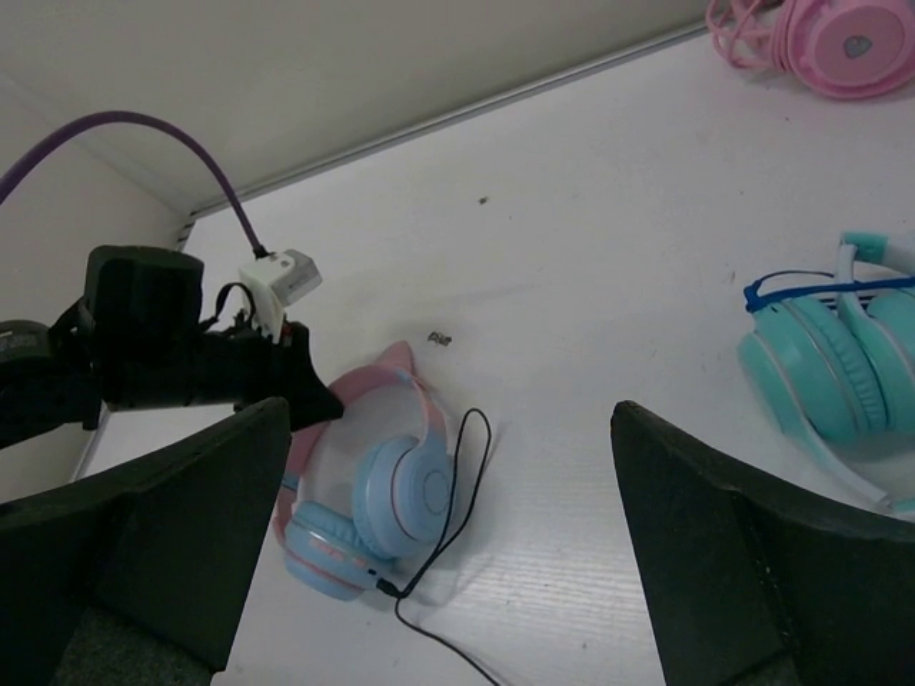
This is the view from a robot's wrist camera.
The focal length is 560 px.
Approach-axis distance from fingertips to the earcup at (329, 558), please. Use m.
approx. 0.05 m
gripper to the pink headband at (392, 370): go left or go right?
left
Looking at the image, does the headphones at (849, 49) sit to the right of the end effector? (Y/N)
Y
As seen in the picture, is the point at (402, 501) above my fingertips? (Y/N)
N
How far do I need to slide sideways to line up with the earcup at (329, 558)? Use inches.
4 in left
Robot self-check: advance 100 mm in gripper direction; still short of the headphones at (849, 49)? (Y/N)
Y
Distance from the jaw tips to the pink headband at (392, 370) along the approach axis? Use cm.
approx. 23 cm
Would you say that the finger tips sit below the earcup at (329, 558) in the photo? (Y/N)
N
